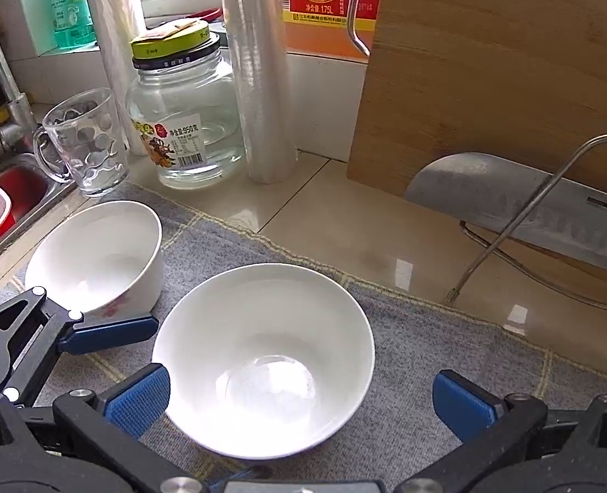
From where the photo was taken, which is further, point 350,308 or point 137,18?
point 137,18

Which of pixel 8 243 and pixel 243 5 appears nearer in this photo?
pixel 243 5

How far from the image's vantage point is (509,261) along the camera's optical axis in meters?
0.286

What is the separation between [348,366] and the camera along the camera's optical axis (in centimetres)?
20.4

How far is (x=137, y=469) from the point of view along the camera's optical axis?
5.7 centimetres

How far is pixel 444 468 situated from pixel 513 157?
211 millimetres

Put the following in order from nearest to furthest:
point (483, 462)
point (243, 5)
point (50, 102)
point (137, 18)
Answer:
point (483, 462) → point (243, 5) → point (137, 18) → point (50, 102)

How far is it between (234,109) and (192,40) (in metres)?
0.078

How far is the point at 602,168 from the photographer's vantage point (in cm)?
18.6

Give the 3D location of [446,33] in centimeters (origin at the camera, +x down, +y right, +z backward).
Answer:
(-13.3, 8.8, -21.8)

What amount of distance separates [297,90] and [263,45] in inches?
3.26

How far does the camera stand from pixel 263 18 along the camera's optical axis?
0.927 ft

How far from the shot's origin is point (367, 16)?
0.301 m

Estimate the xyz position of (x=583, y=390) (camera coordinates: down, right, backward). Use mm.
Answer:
(91, 185, -211)

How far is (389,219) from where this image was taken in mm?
338

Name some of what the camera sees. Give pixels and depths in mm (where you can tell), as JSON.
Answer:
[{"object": "bamboo cutting board", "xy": [563, 64], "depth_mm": 186}, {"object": "glass mug", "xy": [89, 143]}, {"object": "cleaver", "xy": [563, 223], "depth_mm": 209}, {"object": "glass jar", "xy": [185, 119]}]

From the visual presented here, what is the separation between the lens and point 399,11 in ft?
0.750

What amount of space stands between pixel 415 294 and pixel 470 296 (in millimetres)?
41
